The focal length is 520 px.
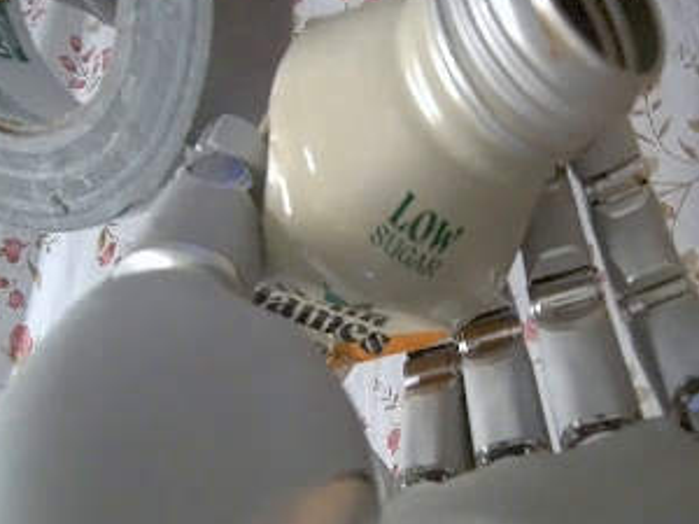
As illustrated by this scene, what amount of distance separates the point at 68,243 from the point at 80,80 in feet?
0.684

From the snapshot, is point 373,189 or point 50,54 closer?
point 373,189

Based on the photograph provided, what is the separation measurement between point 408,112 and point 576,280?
0.172ft

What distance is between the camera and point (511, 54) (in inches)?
2.94

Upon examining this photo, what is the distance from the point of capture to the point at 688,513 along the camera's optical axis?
55 millimetres

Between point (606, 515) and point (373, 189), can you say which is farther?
point (373, 189)

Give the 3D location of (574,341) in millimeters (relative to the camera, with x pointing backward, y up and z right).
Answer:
(-105, -15, 48)

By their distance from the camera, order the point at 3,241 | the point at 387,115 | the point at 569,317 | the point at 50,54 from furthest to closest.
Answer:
the point at 50,54
the point at 3,241
the point at 569,317
the point at 387,115

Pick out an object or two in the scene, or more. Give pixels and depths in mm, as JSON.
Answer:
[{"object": "tape roll", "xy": [5, 52], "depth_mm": 179}, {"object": "bottle", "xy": [434, 147], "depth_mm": 85}]

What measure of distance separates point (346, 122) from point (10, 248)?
25.73 inches

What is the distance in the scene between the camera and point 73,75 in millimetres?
698

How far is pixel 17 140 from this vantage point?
0.511ft

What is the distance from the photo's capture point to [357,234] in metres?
0.093

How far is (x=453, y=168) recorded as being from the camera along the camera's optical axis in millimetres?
86

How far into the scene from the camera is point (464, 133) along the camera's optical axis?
0.083 metres

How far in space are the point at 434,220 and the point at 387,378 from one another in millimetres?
423

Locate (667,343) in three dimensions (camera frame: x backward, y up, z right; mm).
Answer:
(-94, -14, 61)

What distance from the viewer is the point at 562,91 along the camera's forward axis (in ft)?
0.244
